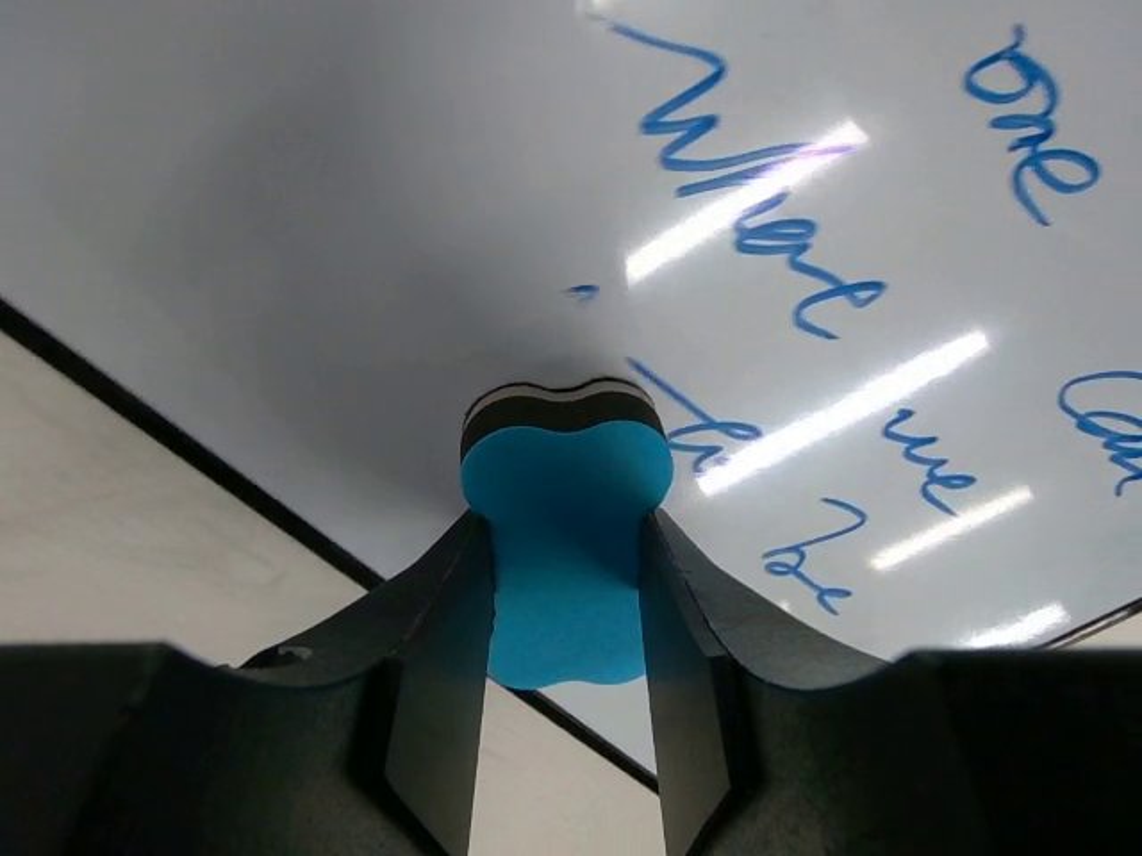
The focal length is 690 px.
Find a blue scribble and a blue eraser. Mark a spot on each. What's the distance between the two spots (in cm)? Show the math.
Blue scribble: pixel (1041, 125), depth ≈ 12.0 cm
Blue eraser: pixel (564, 468), depth ≈ 12.7 cm
Difference in the image plane ≈ 10.6 cm
Depth difference = 12.7 − 12.0 = 0.7 cm
Straight-line distance = √(difference in the image plane² + depth difference²) = √(10.6² + 0.7²) = 10.6 cm
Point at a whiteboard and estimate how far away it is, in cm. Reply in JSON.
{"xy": [314, 223], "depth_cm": 12.0}
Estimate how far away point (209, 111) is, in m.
0.11
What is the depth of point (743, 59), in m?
0.11
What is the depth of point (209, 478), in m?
0.15
